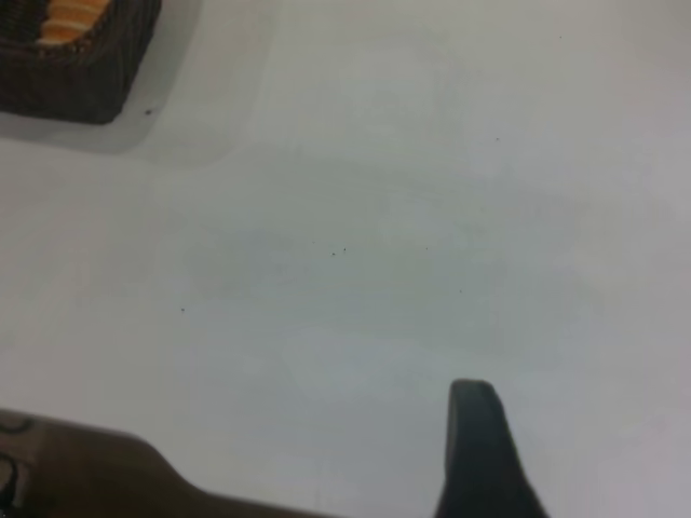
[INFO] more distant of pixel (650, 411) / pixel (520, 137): pixel (520, 137)
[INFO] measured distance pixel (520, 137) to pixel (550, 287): 5.1 inches
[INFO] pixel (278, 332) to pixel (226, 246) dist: 3.0 inches
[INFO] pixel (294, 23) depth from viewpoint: 22.4 inches
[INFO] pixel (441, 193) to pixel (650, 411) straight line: 8.1 inches
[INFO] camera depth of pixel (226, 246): 18.6 inches
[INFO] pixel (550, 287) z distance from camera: 18.2 inches
